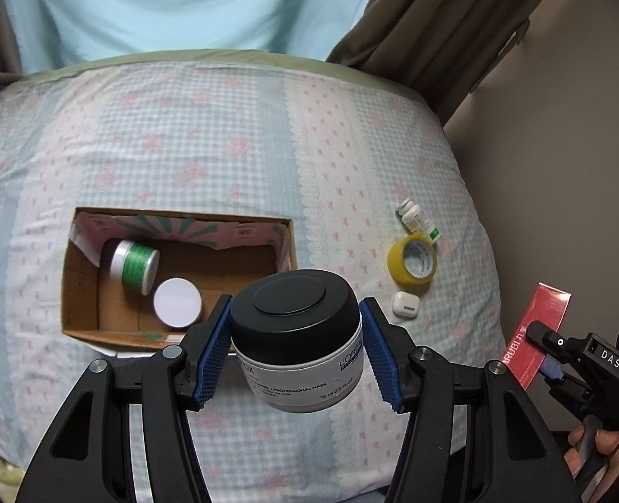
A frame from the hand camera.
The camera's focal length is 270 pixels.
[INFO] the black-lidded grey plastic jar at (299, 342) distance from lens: 8 cm.
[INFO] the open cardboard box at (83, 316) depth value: 26 cm.
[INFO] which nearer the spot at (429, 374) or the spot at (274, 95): The spot at (429, 374).
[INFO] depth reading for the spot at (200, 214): 32 cm.
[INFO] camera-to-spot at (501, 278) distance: 70 cm.
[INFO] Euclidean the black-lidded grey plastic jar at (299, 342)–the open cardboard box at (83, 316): 36 cm.
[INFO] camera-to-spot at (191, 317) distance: 33 cm.
